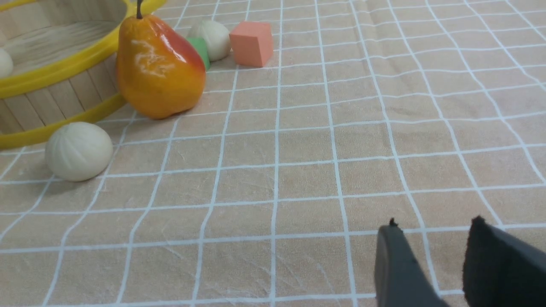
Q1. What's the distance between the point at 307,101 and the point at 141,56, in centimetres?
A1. 14.9 cm

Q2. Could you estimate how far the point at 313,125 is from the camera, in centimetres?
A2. 32.5 cm

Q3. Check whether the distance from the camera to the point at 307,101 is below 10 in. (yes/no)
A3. no

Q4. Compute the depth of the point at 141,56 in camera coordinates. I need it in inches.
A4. 13.1 in

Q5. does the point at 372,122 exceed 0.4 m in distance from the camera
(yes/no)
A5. no

